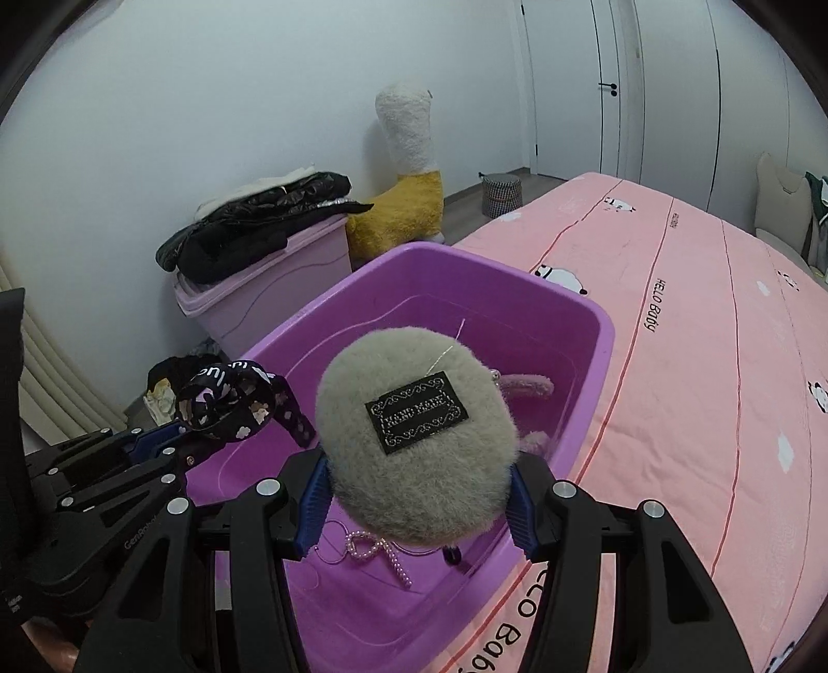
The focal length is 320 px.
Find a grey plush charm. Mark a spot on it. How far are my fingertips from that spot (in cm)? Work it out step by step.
Where the fingertips would meet: at (418, 441), depth: about 12.9 cm
Grey plush charm: at (418, 433), depth: about 8.9 cm
Ahead = object depth - fingertip depth = 8.9 - 12.9 = -4.0 cm
Right of the fingertips: about 0.0 cm
Down from the fingertips: about -1.4 cm
Straight-line distance = sqrt(ahead^2 + right^2 + down^2) = sqrt((-4.0)^2 + 0.0^2 + (-1.4)^2) = 4.2 cm
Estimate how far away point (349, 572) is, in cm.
28.1
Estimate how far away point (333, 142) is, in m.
1.340
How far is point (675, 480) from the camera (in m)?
0.285
